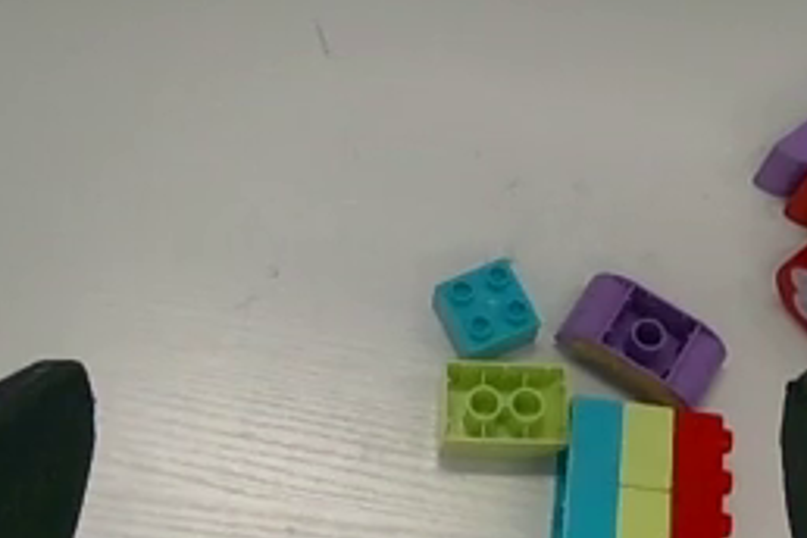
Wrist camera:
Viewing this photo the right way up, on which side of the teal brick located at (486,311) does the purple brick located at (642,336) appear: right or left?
Right

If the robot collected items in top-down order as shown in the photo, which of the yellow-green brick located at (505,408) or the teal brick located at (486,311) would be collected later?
The yellow-green brick

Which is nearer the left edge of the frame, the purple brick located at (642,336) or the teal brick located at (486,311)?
The teal brick

